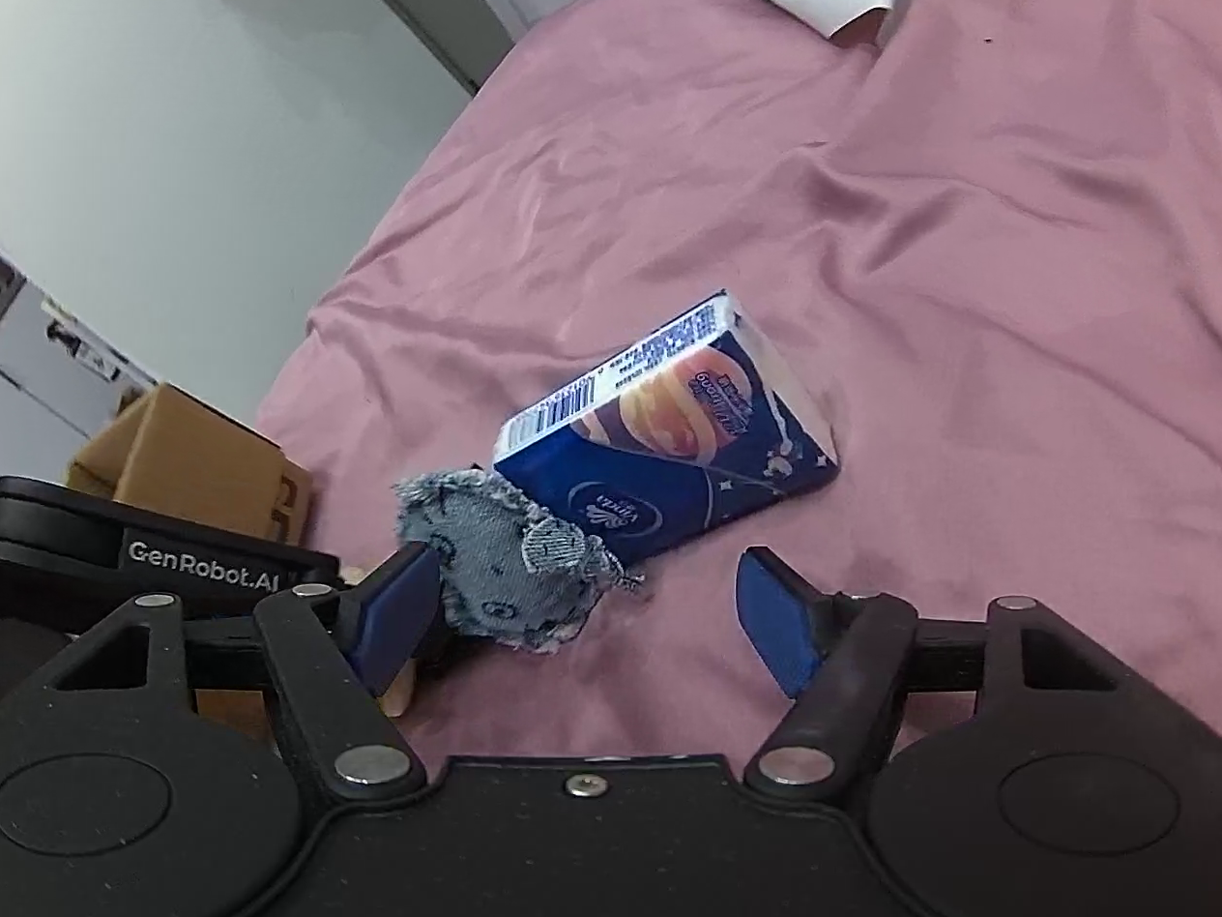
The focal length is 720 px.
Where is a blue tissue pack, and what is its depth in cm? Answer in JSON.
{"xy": [692, 428], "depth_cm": 16.3}
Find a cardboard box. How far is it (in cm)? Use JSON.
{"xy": [171, 455], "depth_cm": 28.2}
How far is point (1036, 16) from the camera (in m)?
0.21
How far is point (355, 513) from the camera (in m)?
0.31
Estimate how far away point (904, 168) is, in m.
0.22
